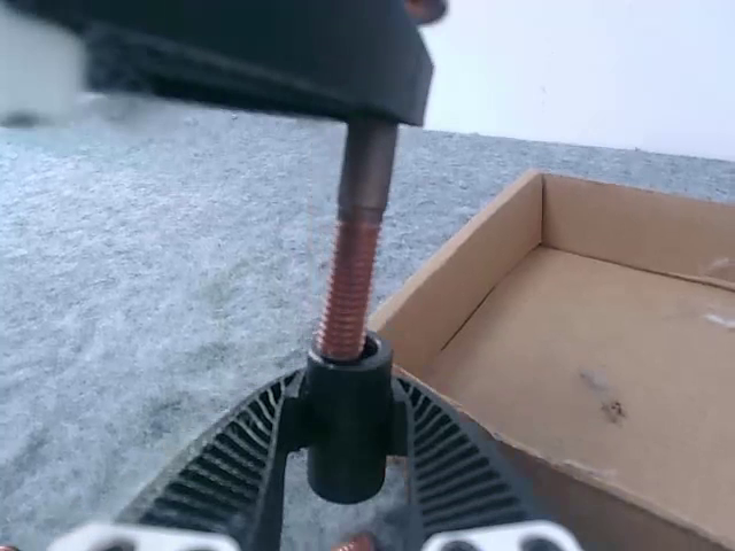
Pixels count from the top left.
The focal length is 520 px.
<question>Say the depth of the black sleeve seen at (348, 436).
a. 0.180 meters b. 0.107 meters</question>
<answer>b. 0.107 meters</answer>
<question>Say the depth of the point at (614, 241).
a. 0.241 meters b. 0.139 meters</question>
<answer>a. 0.241 meters</answer>
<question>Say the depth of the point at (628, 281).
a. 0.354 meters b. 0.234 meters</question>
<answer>b. 0.234 meters</answer>
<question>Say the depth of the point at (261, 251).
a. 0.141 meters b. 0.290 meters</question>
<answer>b. 0.290 meters</answer>
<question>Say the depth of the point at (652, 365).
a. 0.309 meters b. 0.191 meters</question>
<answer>b. 0.191 meters</answer>
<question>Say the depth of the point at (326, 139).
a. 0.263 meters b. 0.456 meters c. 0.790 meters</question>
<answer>b. 0.456 meters</answer>
